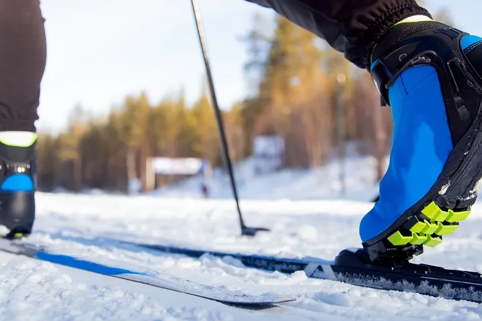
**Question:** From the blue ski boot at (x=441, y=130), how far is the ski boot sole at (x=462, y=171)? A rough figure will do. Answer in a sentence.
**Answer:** Measured in 3D, the distance from the blue ski boot at (x=441, y=130) to the ski boot sole at (x=462, y=171) is 5 cm.

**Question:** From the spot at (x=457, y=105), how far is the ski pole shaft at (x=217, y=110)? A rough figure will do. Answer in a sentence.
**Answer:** Measured in 3D, the distance from the spot at (x=457, y=105) to the ski pole shaft at (x=217, y=110) is 81 cm.

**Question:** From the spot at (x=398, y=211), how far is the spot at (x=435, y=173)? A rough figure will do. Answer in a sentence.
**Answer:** Measured in 3D, the distance from the spot at (x=398, y=211) to the spot at (x=435, y=173) is 6 cm.

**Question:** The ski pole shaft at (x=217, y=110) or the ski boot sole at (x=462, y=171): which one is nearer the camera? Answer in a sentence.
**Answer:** Between the ski boot sole at (x=462, y=171) and the ski pole shaft at (x=217, y=110), the nearer to the camera turns out to be the ski boot sole.

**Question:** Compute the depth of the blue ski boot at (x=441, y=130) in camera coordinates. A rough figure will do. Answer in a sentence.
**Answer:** The distance from the camera to the blue ski boot at (x=441, y=130) is 65 cm.

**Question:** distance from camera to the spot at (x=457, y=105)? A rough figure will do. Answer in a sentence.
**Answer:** From the viewpoint of this photo, the spot at (x=457, y=105) is 65 cm away.

